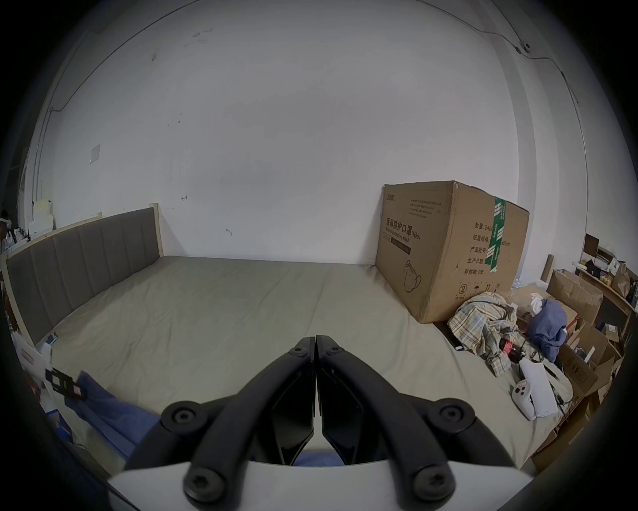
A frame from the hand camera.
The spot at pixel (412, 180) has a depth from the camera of 1.003 meters.
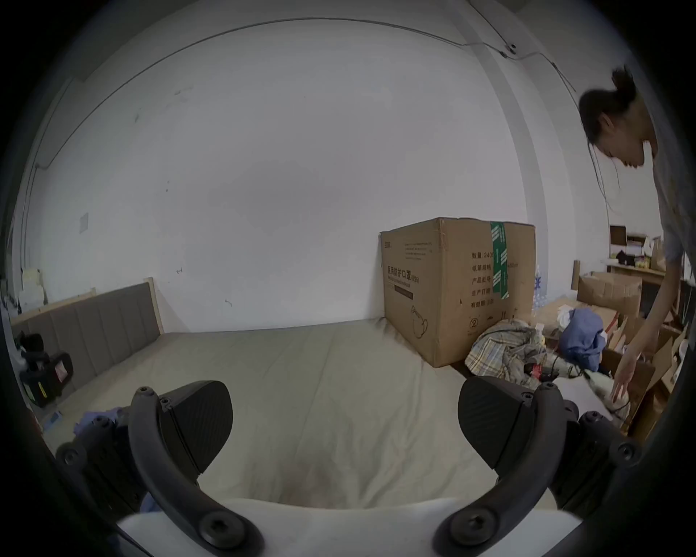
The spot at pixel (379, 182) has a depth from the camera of 1.111 meters.
